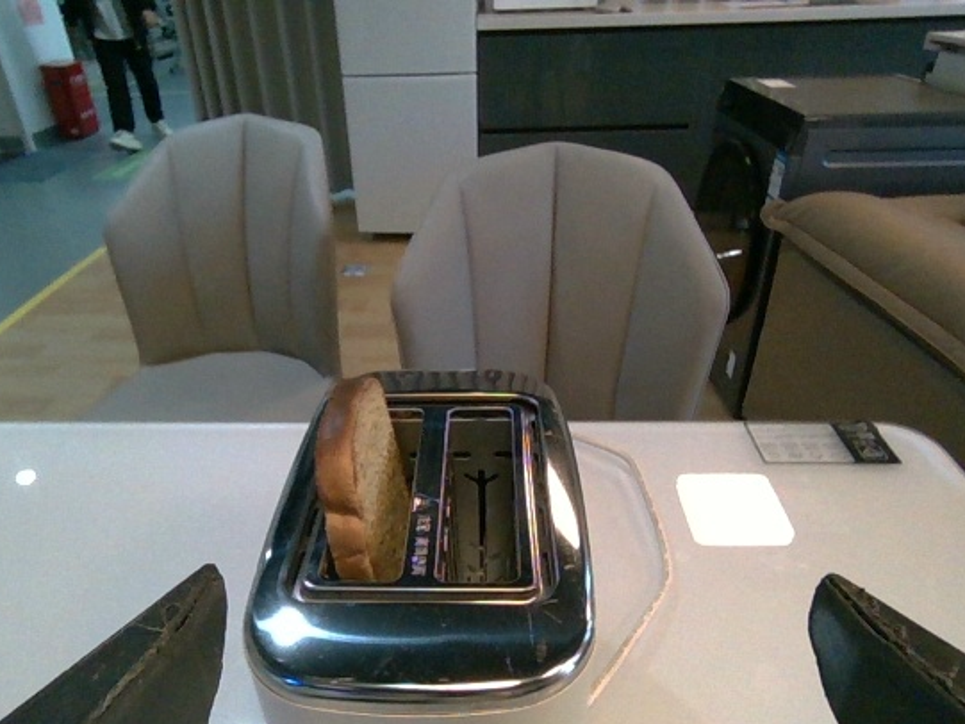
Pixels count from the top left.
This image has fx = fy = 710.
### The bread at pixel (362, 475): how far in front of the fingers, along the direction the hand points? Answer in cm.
21

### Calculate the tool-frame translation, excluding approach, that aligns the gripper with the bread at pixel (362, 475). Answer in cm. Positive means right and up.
[-5, -12]

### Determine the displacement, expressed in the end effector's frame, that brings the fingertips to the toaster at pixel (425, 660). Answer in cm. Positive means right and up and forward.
[-2, -14, 12]

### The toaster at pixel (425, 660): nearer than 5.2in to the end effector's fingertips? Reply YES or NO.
NO

